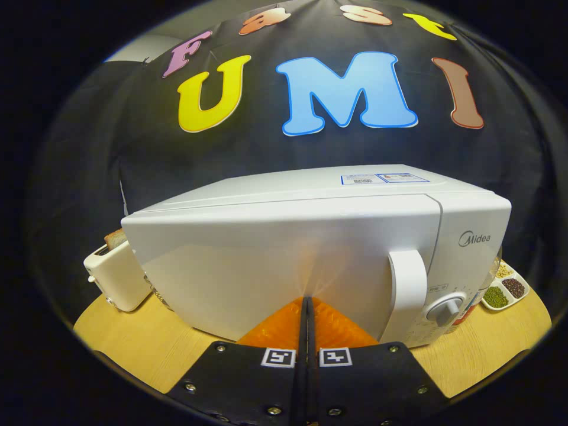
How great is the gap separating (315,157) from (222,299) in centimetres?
42.9

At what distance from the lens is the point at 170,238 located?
14.5 centimetres

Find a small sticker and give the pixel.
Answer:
[384,177]

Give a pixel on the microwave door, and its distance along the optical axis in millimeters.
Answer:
(277,266), 124 millimeters

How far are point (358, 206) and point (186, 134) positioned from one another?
67.0 centimetres

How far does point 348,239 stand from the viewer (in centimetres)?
10.4

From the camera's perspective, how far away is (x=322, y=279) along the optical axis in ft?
0.391

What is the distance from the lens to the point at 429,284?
10.1 cm

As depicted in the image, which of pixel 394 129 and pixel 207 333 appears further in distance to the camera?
pixel 394 129

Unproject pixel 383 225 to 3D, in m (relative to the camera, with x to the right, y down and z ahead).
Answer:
(0.054, 0.007, 0.095)

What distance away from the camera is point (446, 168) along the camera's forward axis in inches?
14.06

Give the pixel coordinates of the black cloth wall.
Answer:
(106, 154)

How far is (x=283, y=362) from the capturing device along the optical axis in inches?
2.19

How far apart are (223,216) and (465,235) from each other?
6.23 inches

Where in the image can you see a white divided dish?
(505,290)

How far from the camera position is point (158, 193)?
2.116 feet

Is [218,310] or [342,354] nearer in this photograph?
[342,354]

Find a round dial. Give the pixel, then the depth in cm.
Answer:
(445, 307), 10.0 cm

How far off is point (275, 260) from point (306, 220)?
0.129 feet

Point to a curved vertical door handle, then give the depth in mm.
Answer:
[409, 290], 82 mm

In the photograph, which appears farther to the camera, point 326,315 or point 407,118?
point 407,118

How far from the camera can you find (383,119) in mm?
379

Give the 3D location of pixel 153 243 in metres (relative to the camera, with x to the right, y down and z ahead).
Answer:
(-0.131, 0.032, 0.158)
